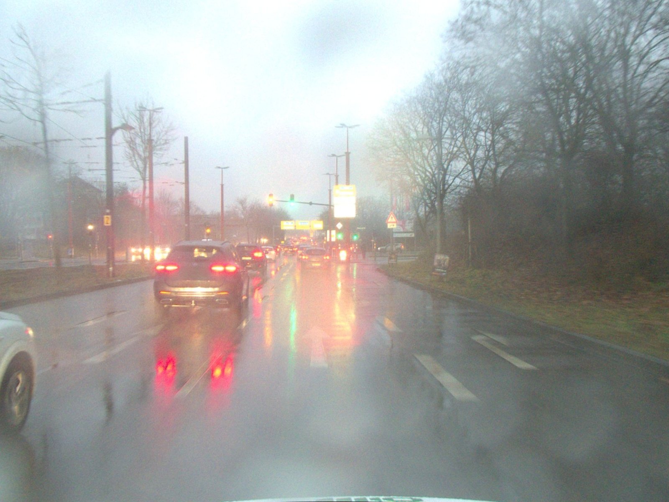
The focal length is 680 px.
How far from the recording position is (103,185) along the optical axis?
28.3 metres

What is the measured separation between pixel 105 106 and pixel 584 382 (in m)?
24.7

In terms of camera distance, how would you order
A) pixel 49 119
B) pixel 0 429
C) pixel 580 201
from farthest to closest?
pixel 580 201
pixel 49 119
pixel 0 429

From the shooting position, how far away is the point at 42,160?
2201cm

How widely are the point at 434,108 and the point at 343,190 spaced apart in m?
24.1

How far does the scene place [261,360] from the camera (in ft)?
44.5

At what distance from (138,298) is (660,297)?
37.3 feet

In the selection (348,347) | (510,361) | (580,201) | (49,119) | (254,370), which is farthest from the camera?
(348,347)

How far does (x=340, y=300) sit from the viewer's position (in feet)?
215

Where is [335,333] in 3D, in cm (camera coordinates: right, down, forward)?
(7, 762, 6525)

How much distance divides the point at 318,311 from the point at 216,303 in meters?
51.8

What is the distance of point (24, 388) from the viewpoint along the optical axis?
492cm

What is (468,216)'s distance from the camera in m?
35.4

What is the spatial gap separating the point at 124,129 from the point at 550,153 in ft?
56.4

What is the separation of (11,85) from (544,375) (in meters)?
19.5

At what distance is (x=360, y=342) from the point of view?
6485cm

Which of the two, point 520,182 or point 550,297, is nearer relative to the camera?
point 550,297

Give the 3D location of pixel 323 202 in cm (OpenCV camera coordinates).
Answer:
(-105, -446, 6533)

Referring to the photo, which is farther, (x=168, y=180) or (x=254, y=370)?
(x=168, y=180)

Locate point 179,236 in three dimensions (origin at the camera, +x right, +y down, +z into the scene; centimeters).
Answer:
(-312, -28, 1355)

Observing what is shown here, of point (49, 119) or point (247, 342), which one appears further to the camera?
point (49, 119)

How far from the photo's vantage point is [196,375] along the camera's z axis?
1348cm

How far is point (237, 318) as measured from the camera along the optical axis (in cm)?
1355
